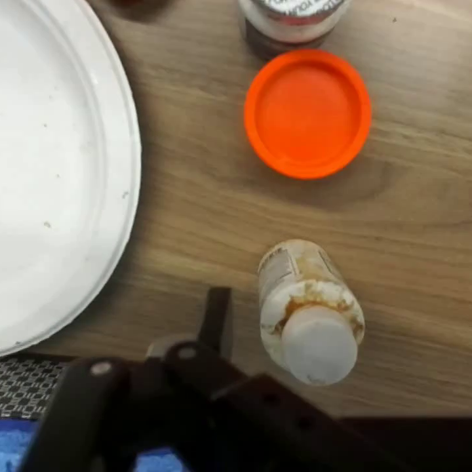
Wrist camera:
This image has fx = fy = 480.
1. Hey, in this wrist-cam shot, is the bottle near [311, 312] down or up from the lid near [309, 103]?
Down
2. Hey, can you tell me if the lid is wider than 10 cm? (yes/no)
No
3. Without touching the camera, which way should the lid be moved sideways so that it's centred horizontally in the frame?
Left
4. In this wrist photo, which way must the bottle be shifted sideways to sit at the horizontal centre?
Left
